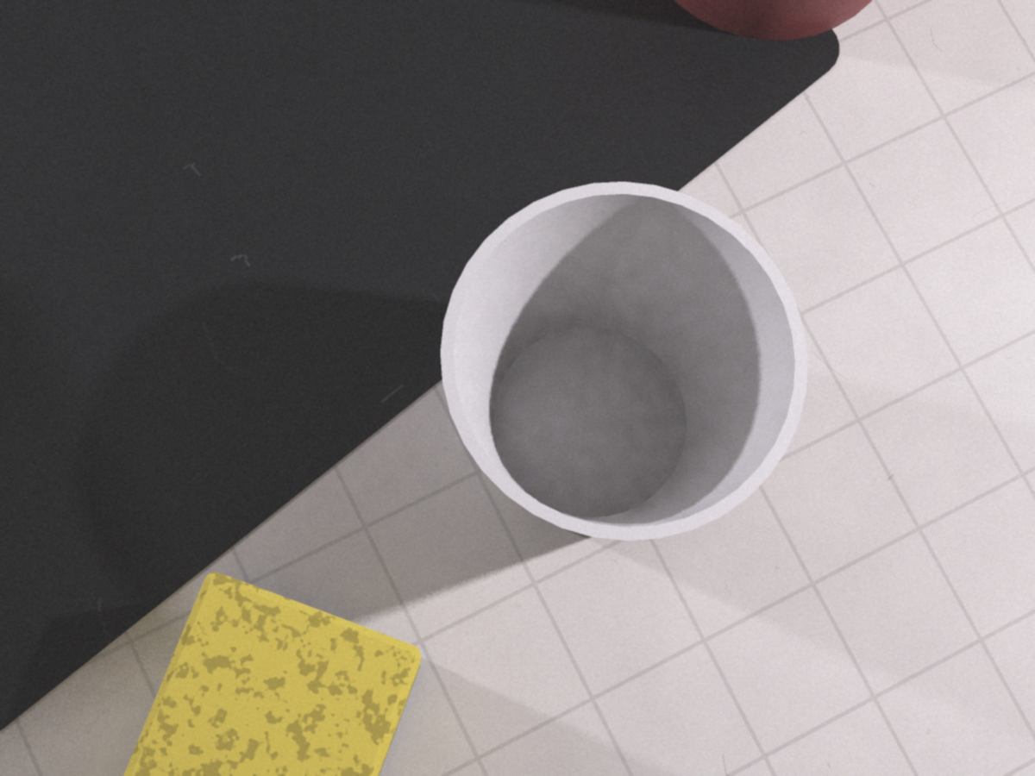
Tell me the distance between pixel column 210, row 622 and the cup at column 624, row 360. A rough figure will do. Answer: 136 millimetres
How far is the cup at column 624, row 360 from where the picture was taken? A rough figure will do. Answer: 440 millimetres
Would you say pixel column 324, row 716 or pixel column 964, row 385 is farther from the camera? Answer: pixel column 964, row 385
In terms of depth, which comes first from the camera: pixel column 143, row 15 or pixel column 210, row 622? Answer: pixel column 210, row 622
